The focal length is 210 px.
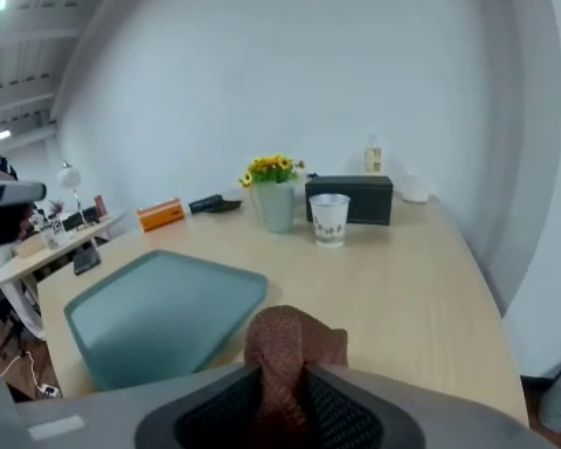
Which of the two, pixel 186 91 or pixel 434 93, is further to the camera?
pixel 186 91

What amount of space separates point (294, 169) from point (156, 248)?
0.487m

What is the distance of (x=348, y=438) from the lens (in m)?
0.048

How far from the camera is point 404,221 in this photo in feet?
1.574

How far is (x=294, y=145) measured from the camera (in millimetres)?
941

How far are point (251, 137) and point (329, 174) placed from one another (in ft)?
1.419

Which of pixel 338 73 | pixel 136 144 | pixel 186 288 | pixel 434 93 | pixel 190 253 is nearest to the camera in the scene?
pixel 186 288

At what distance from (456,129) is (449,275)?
701mm

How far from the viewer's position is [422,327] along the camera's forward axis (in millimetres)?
183

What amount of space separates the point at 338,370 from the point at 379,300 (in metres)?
0.188

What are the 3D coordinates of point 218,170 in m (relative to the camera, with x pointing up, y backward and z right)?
(0.320, -1.184, -0.360)

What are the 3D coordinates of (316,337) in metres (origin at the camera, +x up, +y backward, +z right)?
(-0.063, -0.103, 0.021)

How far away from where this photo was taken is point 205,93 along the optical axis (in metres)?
1.033

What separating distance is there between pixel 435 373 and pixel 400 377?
3.7 cm

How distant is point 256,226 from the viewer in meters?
0.541

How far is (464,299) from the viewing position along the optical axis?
20.9cm

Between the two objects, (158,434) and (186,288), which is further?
(186,288)

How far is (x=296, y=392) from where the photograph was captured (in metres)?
0.079

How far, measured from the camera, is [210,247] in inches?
17.91

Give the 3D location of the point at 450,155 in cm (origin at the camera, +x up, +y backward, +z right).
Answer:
(29.3, -66.0, 65.0)

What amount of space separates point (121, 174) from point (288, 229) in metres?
1.990

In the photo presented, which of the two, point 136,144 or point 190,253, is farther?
point 136,144

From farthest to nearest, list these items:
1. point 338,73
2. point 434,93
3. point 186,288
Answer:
point 338,73 > point 434,93 > point 186,288
